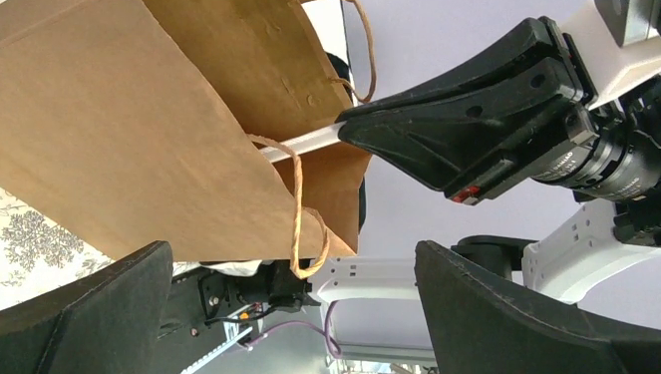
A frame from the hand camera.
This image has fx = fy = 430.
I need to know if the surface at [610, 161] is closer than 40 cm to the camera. Yes
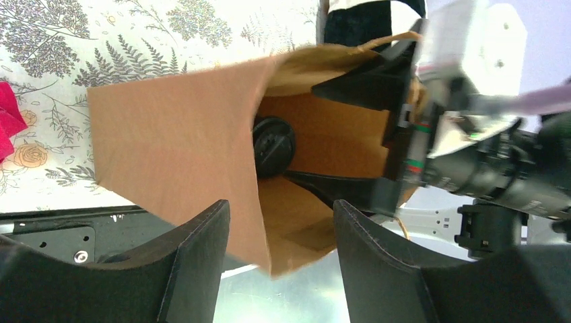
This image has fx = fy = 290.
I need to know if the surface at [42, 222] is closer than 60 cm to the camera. Yes
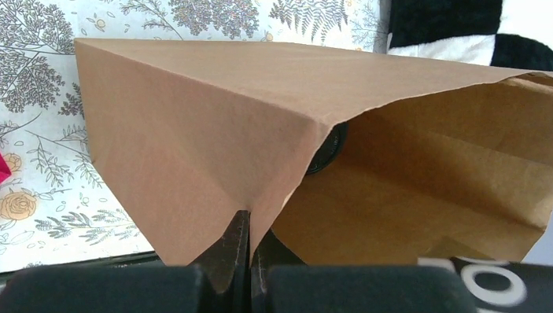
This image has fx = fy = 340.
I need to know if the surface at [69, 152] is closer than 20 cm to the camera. No
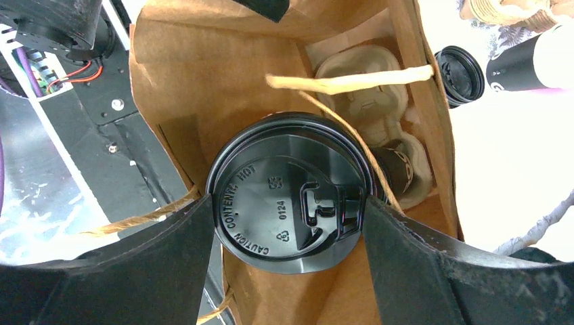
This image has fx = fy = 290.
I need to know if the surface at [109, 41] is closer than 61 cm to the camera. Yes
